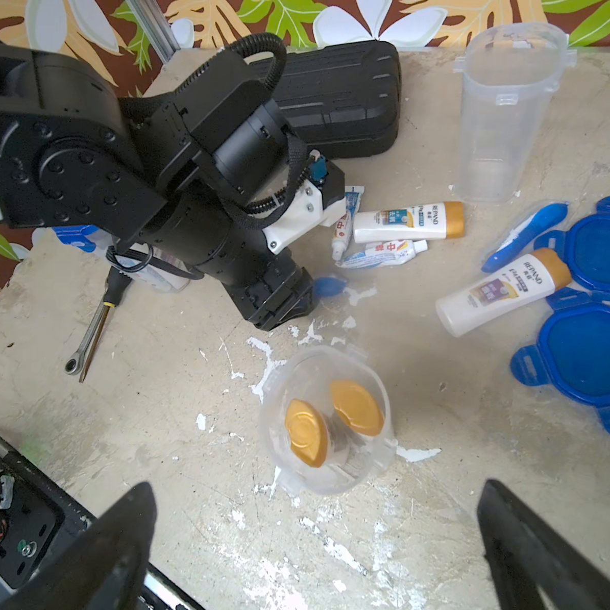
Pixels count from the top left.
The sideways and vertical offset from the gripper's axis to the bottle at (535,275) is 20.5 cm right and 3.2 cm down.
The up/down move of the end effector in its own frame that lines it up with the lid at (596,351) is 7.9 cm down.
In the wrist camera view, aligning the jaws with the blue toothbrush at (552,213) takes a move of 24.1 cm right and 0.9 cm up.
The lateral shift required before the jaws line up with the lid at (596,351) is 24.4 cm right.
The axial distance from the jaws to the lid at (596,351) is 19.0 cm.
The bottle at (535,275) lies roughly 31.6 cm from the fingertips.
